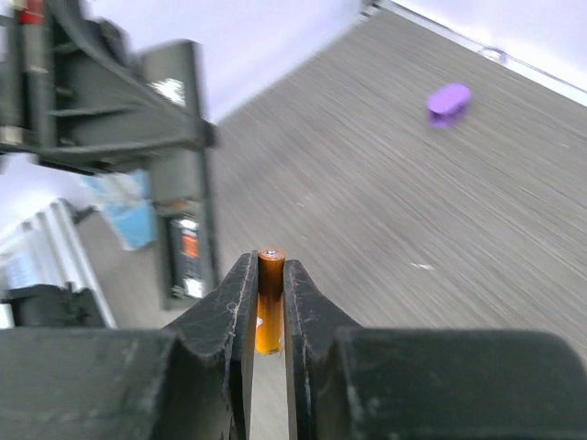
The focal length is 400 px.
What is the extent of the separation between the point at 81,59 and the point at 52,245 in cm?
53.8

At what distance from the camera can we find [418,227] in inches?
20.70

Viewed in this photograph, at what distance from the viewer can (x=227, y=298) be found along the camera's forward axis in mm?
100

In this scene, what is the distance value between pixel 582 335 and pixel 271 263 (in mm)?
434

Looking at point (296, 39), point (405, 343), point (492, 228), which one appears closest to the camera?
point (405, 343)

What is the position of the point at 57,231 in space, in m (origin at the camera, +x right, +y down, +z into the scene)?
(-0.410, 0.020, 0.668)

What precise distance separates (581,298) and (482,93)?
0.327m

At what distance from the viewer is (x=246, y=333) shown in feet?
0.323

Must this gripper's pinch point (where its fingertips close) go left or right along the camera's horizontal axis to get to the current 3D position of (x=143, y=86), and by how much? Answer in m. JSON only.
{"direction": "left", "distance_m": 0.073}

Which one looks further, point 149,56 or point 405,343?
point 149,56

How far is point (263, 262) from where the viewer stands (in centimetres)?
14.2

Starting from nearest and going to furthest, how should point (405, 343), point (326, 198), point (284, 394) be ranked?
point (405, 343)
point (284, 394)
point (326, 198)

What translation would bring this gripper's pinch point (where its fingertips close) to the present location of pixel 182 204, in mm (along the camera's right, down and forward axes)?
(-52, -26, 66)

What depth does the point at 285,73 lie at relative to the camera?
0.738 meters

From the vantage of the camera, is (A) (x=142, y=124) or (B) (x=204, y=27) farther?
(B) (x=204, y=27)

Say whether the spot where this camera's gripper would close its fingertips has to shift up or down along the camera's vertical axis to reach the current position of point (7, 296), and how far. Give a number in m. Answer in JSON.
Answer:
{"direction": "down", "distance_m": 0.067}

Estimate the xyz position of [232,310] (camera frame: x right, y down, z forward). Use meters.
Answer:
(-0.014, 0.021, 0.092)

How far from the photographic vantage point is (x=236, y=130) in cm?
69.2

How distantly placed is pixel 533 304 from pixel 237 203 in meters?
0.409

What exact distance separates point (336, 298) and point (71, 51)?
389 mm

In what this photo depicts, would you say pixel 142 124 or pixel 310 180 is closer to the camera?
pixel 142 124

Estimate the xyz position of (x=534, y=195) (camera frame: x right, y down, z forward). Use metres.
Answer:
(0.305, -0.031, 0.512)

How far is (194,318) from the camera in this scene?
0.086 metres

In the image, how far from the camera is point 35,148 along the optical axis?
0.207m

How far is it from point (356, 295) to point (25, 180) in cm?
57.6

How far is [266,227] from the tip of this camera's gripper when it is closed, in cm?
43.0

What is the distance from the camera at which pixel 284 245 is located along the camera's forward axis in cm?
55.8
